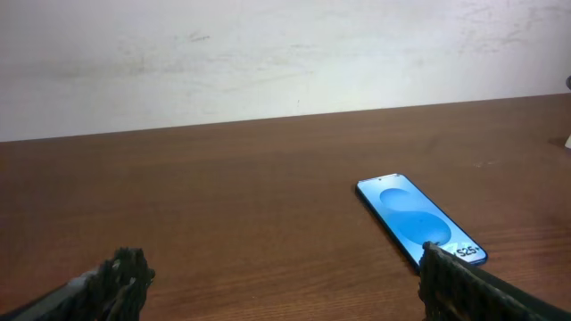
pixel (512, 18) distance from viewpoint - 23.0 inches
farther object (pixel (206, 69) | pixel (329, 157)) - pixel (206, 69)
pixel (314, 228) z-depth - 13.4 inches
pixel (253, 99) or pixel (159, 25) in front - pixel (159, 25)
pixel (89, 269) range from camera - 11.8 inches
